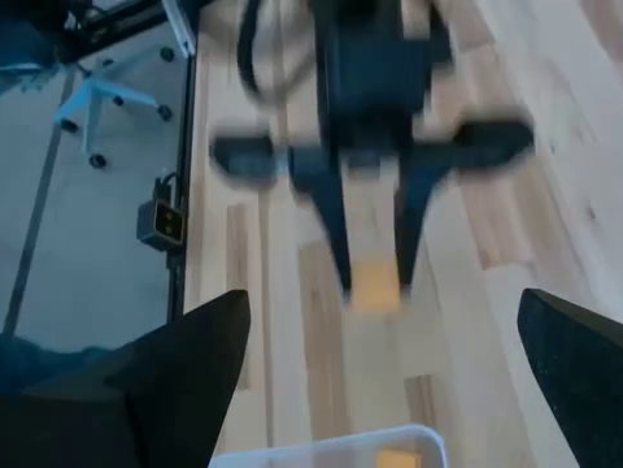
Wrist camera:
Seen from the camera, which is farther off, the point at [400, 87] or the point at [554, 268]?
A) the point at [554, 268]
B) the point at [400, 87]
A)
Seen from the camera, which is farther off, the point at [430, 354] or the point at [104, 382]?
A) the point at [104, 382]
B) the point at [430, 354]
B)
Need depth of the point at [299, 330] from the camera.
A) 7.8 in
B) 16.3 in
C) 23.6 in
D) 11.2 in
B)
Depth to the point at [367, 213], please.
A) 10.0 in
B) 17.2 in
B)
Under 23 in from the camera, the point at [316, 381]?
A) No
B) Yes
B)
